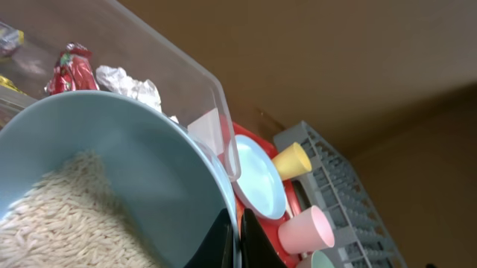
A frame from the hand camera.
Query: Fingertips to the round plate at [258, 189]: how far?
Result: Around 409 millimetres to the round plate at [258, 189].
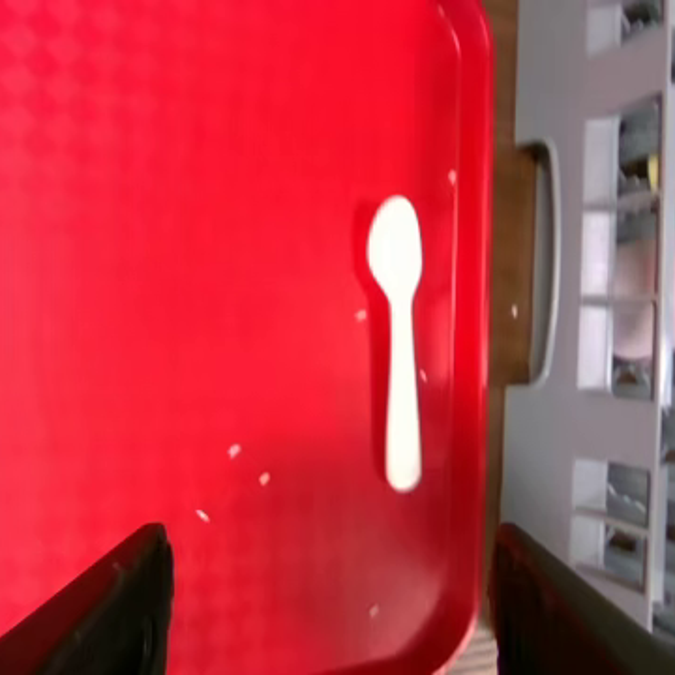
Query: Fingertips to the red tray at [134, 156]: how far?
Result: Around 240 millimetres to the red tray at [134, 156].
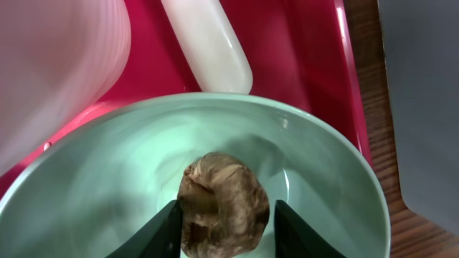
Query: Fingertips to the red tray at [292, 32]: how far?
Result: Around 80 millimetres to the red tray at [292, 32].
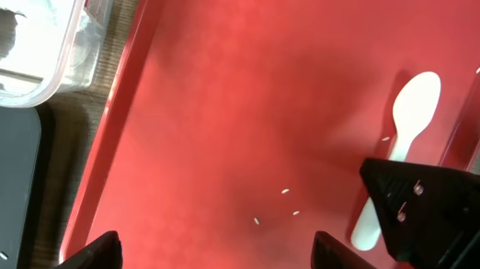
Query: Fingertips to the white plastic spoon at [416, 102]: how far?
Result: Around 233 millimetres to the white plastic spoon at [416, 102].
